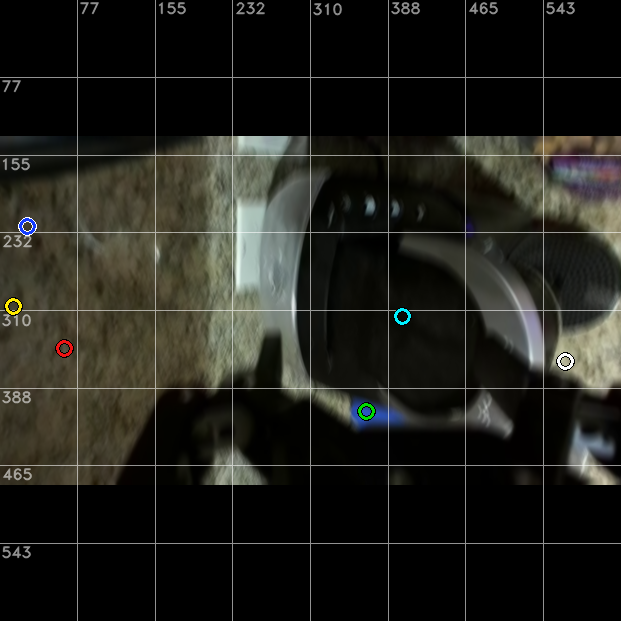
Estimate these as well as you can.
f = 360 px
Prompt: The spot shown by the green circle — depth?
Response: about 28.2 inches

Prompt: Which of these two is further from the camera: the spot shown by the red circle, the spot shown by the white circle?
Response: the spot shown by the white circle

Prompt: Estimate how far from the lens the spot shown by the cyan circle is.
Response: about 10.1 inches

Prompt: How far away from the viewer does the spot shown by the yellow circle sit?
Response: about 12.1 inches

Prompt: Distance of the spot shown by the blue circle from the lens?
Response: about 11.8 inches

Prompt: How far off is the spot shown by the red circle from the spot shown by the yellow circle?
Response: about 2.3 inches

